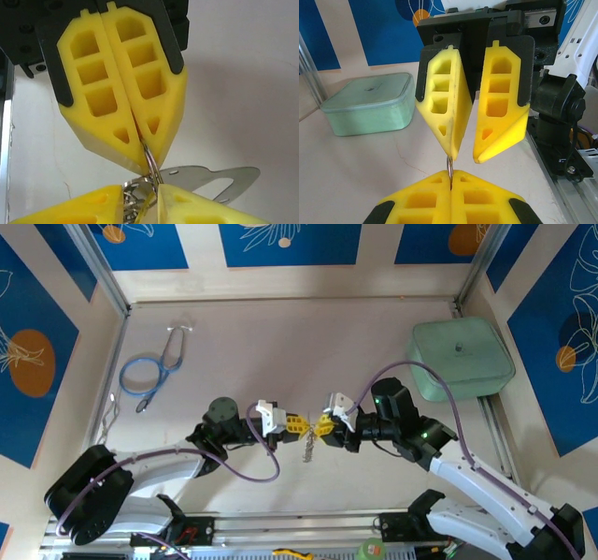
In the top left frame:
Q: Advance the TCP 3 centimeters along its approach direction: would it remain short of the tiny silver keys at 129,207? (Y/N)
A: N
